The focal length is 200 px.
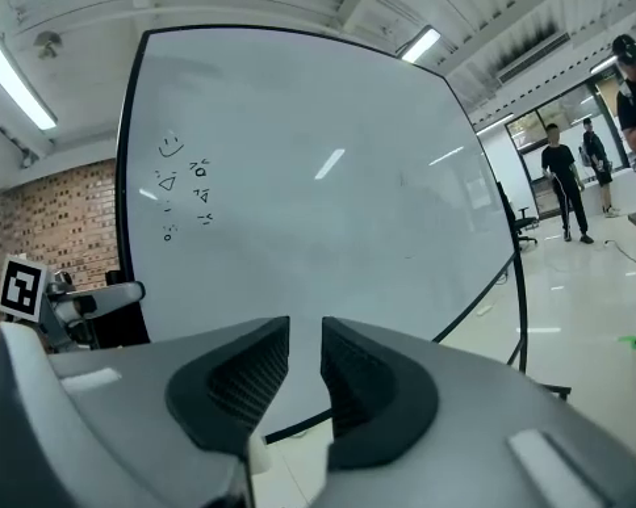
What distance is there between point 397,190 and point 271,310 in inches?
13.84

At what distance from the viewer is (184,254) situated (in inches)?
9.66

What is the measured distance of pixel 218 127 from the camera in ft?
0.857

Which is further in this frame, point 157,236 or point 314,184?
point 314,184

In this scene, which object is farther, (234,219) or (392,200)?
(392,200)

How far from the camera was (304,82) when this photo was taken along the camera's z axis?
0.325m

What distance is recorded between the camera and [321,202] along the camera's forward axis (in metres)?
0.332

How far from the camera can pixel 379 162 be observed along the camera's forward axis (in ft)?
1.285

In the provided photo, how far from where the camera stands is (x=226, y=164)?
0.269m

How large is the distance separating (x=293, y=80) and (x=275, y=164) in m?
0.211

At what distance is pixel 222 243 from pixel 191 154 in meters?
0.148

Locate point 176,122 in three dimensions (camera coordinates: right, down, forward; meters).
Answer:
(-0.228, -0.203, 0.232)

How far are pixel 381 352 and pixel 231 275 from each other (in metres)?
0.248

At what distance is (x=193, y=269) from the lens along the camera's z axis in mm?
250

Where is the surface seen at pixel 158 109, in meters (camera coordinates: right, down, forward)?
(-0.265, -0.227, 0.216)

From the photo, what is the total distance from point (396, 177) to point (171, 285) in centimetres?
46.9

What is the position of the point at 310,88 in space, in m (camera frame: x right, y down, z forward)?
(-0.013, -0.346, 0.331)

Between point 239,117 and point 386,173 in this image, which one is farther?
point 386,173

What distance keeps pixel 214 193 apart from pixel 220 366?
10.51 inches

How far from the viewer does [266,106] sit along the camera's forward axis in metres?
0.293

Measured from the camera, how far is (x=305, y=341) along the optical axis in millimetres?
298
